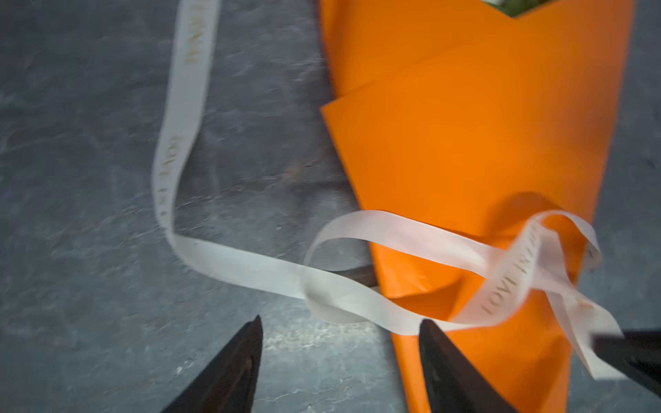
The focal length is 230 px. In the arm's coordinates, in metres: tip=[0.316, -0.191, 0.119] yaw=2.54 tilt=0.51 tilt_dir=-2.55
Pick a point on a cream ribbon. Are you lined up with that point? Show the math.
Cream ribbon: pixel (526, 267)
Going straight down, the gripper lands at: (306, 267)
Offset right in the image ~ 0.163 m
Offset up in the image ~ 0.005 m
Image right, in the arm's axes = (cos(yaw), sin(yaw)) = (cos(2.54), sin(2.54)) = (-0.824, 0.566)
Image up, in the arm's axes = (-sin(yaw), cos(yaw)) = (-0.566, -0.824)
Move = offset right * image right + offset up * image up = 0.163 * (-0.824, 0.566) + 0.005 * (-0.566, -0.824) = (-0.137, 0.088) m
Target = tip + move = (0.316, -0.191) + (-0.137, 0.088) = (0.179, -0.103) m
Length of the move = sqrt((-0.137)**2 + 0.088**2) = 0.163 m
Lined up (within 0.02 m)? 0.163 >= 0.02, so no
